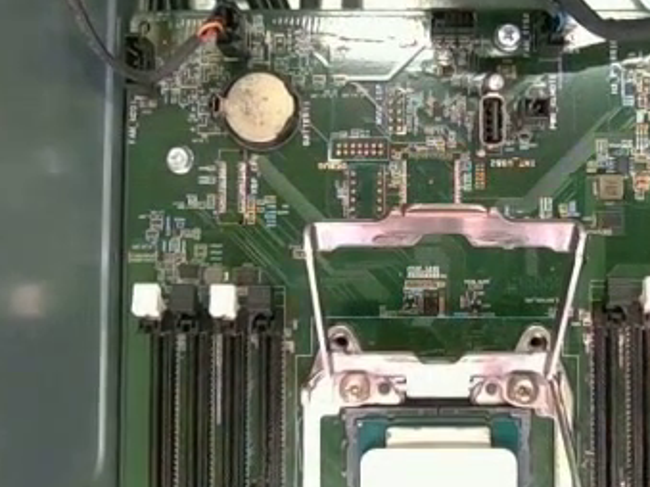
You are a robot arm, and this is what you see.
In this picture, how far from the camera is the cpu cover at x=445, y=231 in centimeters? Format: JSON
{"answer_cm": 21.4}
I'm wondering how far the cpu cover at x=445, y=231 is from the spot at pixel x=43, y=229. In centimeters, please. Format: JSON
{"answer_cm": 10.4}
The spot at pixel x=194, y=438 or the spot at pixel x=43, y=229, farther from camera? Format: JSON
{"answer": "spot at pixel x=194, y=438"}
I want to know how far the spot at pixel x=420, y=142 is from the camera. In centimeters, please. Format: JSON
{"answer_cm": 21.7}
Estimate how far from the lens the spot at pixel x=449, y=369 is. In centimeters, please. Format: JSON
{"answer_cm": 20.7}
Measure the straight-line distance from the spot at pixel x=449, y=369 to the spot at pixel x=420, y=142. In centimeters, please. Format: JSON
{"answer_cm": 6.4}
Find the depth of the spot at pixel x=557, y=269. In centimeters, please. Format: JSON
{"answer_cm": 21.1}
